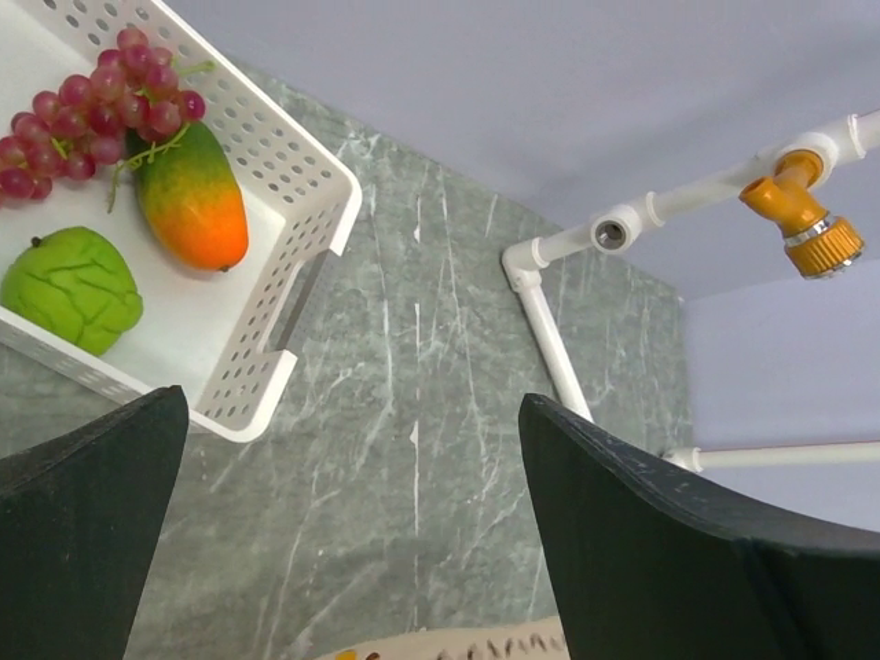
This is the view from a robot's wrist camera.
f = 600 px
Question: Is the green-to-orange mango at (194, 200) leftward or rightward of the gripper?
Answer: Left.

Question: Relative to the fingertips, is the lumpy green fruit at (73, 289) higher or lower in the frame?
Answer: Higher.

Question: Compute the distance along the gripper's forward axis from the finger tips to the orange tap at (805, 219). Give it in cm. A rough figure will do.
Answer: Roughly 21cm.

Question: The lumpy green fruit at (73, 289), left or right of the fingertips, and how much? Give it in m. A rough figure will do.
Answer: Left: 0.15m.

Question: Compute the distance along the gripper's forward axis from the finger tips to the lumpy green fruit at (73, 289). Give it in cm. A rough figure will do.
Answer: Roughly 13cm.

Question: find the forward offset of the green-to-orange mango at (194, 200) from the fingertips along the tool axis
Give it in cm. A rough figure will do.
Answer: Roughly 21cm.

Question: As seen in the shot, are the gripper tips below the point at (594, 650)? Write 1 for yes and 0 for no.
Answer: 0.

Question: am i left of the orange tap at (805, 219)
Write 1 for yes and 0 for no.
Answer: 1

